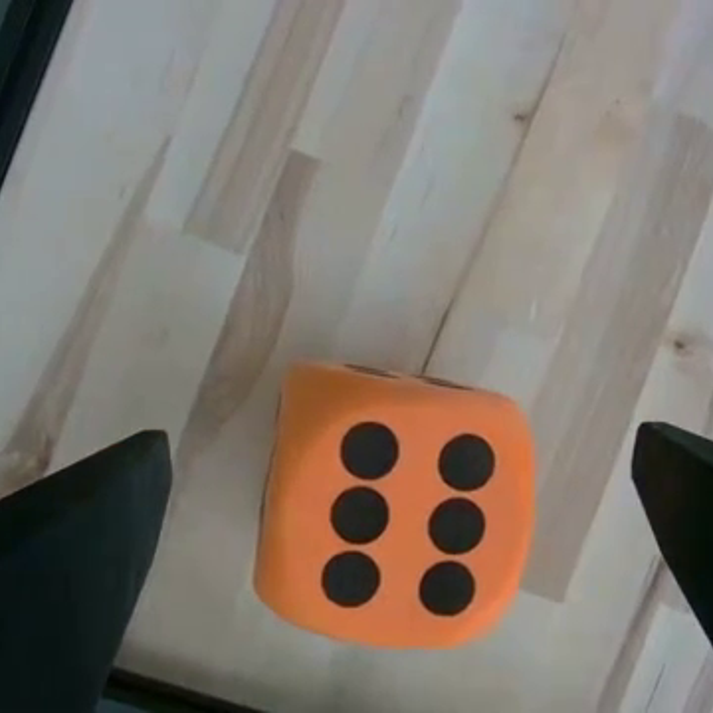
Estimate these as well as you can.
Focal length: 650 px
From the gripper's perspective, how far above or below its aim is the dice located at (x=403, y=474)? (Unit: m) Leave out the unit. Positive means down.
0.04
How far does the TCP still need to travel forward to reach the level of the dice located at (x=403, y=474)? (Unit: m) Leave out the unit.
0.07
